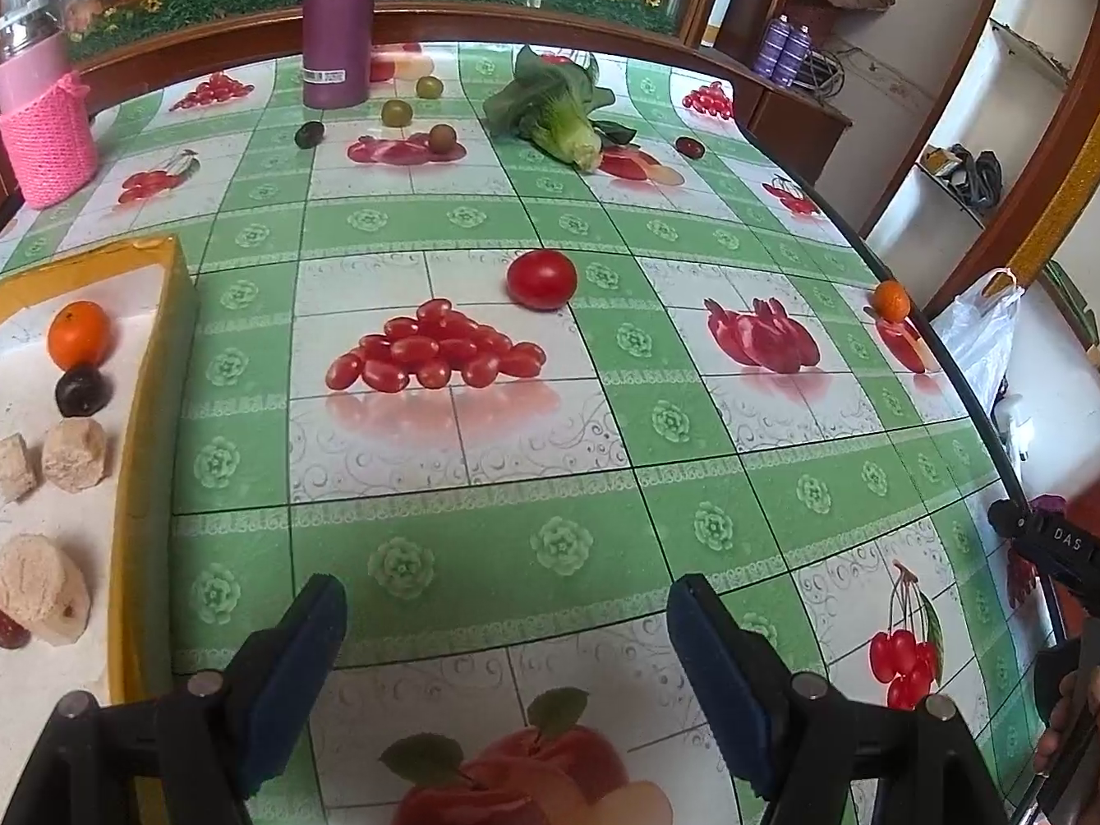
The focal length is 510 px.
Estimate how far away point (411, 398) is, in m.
0.203
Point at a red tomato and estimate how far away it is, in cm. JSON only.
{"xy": [542, 278], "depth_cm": 22.3}
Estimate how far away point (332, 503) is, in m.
0.173
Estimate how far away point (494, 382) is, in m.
0.214
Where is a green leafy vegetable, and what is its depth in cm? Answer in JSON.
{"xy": [551, 99], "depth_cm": 31.5}
